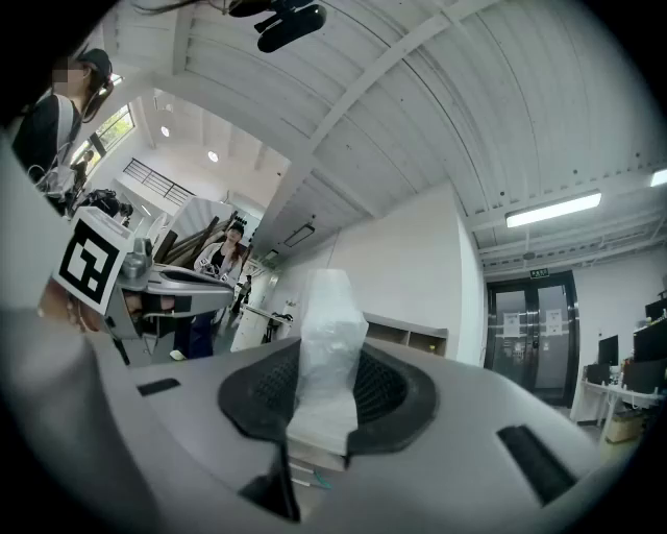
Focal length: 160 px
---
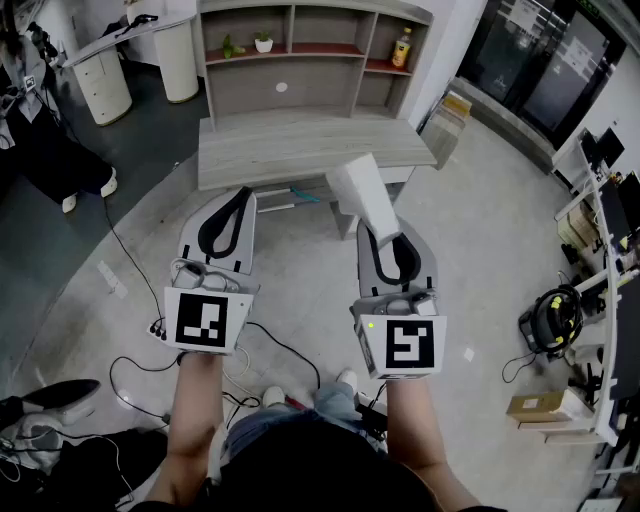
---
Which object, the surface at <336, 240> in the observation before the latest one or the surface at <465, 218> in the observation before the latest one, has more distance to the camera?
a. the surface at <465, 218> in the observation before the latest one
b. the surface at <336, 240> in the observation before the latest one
b. the surface at <336, 240> in the observation before the latest one
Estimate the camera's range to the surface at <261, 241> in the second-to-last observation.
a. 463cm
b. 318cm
a. 463cm
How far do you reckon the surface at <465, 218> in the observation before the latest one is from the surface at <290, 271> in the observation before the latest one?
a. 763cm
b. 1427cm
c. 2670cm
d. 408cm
d. 408cm
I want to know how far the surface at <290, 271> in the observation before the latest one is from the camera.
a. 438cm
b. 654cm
a. 438cm
